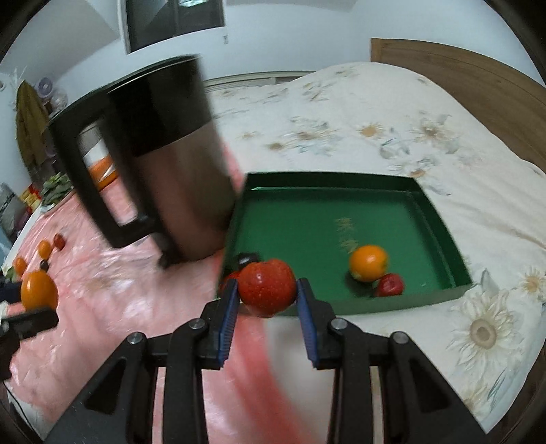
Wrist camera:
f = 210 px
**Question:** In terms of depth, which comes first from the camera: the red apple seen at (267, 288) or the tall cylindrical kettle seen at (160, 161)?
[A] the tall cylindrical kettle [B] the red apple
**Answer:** B

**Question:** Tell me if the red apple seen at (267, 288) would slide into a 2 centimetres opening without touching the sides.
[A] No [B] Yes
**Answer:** A

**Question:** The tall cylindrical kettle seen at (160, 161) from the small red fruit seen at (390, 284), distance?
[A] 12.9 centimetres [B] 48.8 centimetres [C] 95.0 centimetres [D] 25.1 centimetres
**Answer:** D

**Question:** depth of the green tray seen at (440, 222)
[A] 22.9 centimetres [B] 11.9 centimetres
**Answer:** A

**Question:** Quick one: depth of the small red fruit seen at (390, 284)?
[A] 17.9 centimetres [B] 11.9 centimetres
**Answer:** A

